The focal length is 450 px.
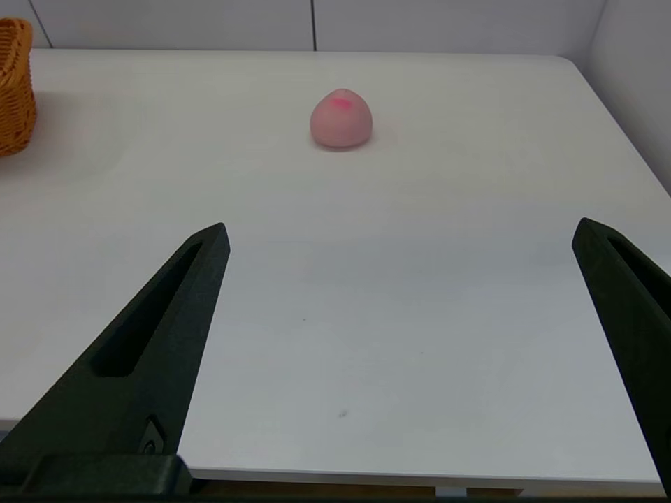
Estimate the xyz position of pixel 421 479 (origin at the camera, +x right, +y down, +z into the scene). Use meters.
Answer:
(0.047, 0.123, 0.238)

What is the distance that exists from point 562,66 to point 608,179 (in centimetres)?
28.0

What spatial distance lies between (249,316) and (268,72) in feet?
1.39

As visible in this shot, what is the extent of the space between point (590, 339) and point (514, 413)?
0.270 ft

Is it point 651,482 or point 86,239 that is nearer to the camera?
point 651,482

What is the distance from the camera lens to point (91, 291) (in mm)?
344

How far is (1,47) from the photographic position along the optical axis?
22.49 inches

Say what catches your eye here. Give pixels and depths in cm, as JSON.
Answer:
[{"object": "peach", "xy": [341, 119], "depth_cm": 45.4}]

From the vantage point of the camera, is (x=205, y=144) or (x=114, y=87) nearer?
(x=205, y=144)

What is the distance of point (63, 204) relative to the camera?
1.397ft

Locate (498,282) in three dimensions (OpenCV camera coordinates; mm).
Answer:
(122, 23, 332)

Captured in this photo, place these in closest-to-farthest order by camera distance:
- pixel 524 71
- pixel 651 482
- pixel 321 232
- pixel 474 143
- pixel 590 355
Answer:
1. pixel 651 482
2. pixel 590 355
3. pixel 321 232
4. pixel 474 143
5. pixel 524 71

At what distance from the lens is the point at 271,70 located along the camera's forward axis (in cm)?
63.2

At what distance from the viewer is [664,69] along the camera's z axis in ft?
1.49

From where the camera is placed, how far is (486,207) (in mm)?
397

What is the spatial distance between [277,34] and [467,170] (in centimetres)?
37.8

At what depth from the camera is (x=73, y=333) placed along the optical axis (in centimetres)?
31.7

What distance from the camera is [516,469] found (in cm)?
23.5
